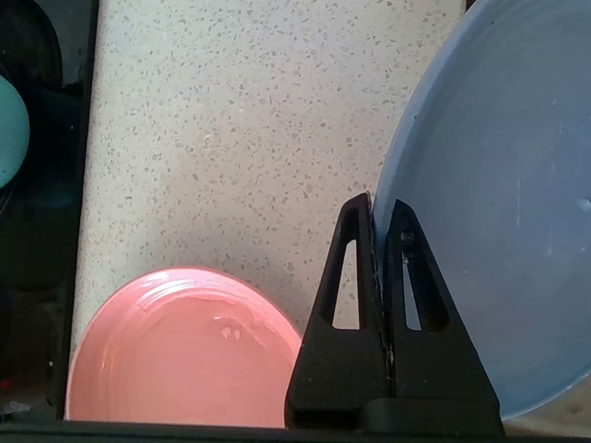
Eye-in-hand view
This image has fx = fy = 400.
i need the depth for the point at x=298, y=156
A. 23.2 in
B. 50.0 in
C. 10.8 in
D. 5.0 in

C.

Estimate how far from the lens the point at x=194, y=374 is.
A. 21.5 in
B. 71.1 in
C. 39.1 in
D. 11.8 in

D.

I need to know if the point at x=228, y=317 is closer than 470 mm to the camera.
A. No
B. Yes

B.

